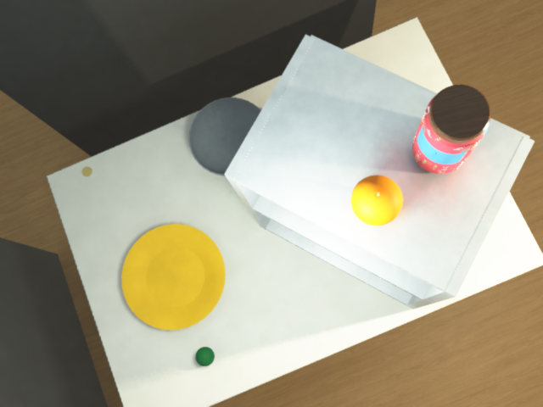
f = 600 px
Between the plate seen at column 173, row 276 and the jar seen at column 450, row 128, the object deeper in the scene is the plate.
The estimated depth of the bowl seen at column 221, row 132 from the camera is 1.35 m.
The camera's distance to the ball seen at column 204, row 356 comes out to 1.21 m.
